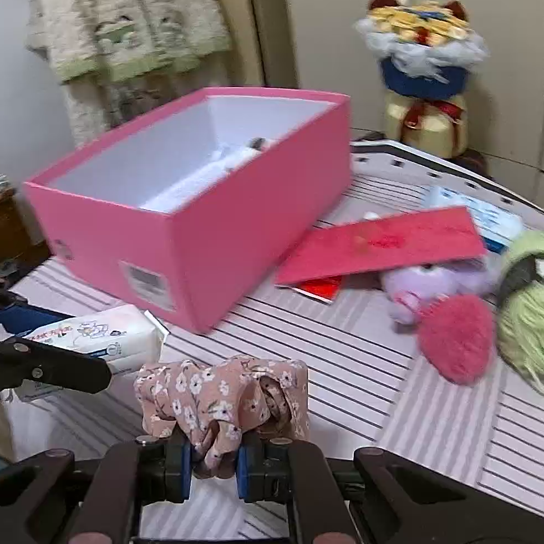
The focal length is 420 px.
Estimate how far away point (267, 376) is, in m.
0.122
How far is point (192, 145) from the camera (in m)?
0.501
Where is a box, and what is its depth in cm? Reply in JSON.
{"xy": [184, 258], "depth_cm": 26.6}
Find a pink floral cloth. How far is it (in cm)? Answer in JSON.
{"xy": [215, 403], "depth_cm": 11.5}
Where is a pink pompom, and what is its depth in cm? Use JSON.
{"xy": [455, 335], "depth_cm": 22.7}
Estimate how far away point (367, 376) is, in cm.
26.4
